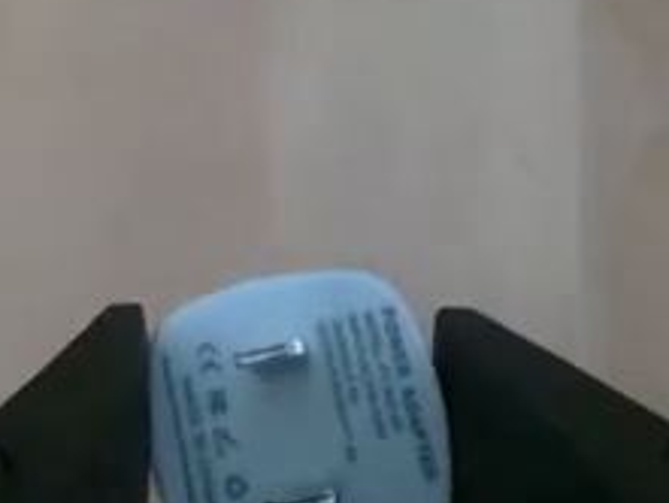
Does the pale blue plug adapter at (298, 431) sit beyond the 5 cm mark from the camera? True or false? true
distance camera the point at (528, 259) Its depth is about 14.3 cm.
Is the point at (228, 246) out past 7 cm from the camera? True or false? true
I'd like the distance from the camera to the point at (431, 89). 14.7 cm from the camera.
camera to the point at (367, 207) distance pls I'd say 14.4 cm.
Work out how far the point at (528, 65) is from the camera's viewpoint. I'd estimate 14.7 cm.
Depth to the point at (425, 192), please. The depth is 14.4 cm.
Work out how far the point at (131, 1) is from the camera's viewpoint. Looks like 14.9 cm.
